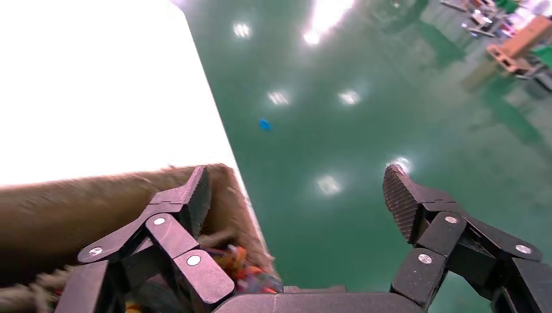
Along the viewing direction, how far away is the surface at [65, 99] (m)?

About 0.624m

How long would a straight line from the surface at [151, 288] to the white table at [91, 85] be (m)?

About 0.605m

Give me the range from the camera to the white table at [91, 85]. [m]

About 0.670m

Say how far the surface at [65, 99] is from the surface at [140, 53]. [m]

About 0.247m

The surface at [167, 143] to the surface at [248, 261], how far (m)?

About 0.463m

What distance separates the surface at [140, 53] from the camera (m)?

About 0.789m

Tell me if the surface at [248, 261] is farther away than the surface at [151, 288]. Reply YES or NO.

YES

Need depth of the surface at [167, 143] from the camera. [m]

About 0.675m

